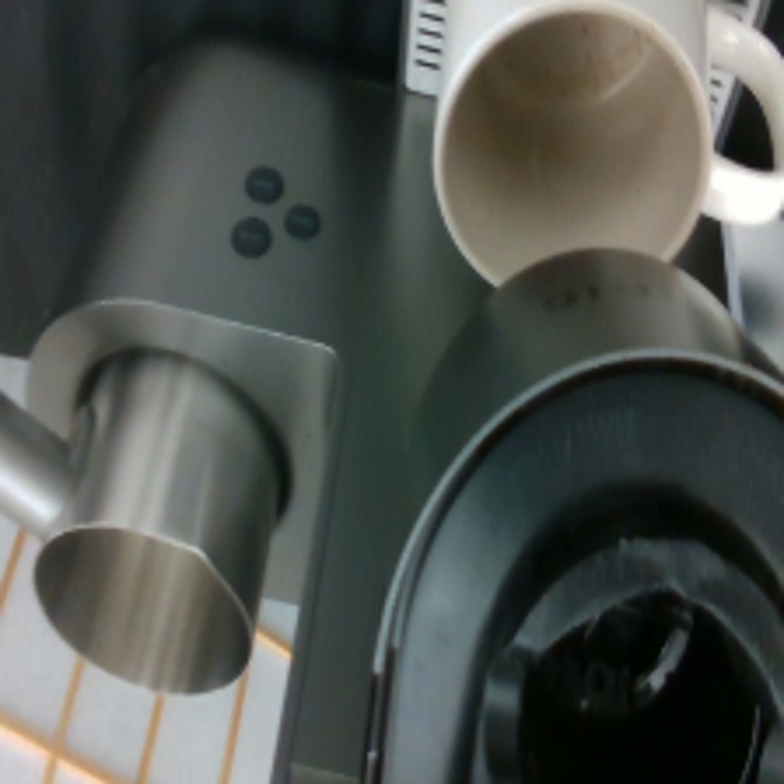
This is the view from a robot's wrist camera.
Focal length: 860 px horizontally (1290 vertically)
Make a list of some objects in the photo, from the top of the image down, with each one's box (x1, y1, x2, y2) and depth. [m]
white mug: [434, 0, 784, 284]; 0.375 m
black coffee machine: [32, 38, 784, 784]; 0.164 m

